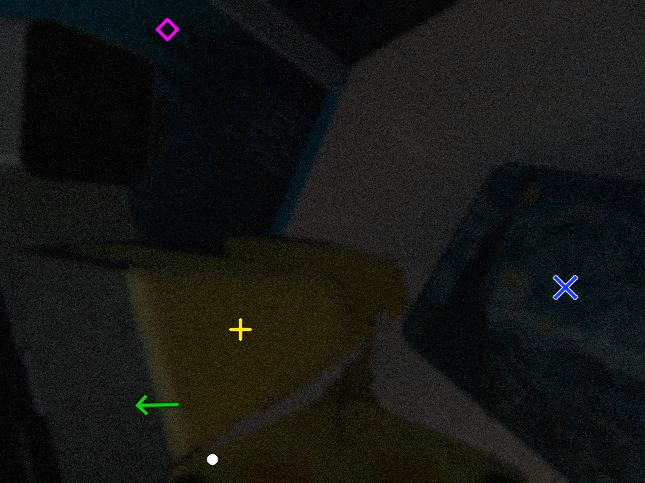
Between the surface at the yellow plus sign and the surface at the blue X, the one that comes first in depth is the surface at the yellow plus sign.
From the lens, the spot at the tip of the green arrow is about 8 cm away.
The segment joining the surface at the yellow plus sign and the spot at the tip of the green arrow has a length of 2 cm.
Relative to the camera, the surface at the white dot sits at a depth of 7 cm.
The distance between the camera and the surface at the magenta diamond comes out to 71 cm.
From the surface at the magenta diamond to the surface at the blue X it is 70 cm.
